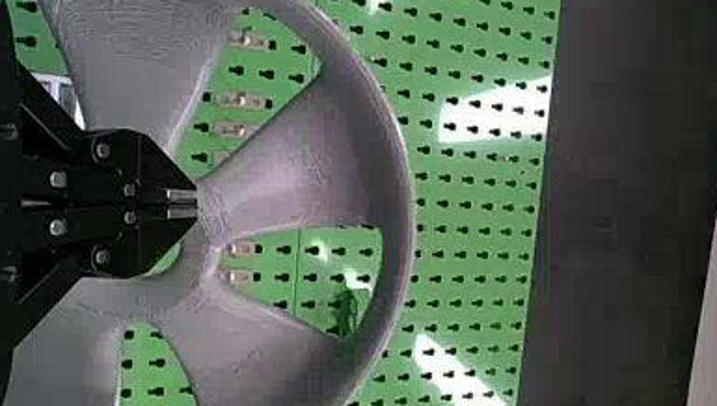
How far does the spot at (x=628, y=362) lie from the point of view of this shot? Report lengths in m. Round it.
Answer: 1.03 m.
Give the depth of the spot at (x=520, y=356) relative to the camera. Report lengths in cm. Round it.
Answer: 86 cm.
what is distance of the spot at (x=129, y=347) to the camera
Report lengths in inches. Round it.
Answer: 26 in.
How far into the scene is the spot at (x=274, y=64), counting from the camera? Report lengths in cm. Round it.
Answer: 68 cm.
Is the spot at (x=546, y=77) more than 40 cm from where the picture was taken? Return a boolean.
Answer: True
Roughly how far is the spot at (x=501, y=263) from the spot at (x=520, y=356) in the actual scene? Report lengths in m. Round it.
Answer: 0.21 m.
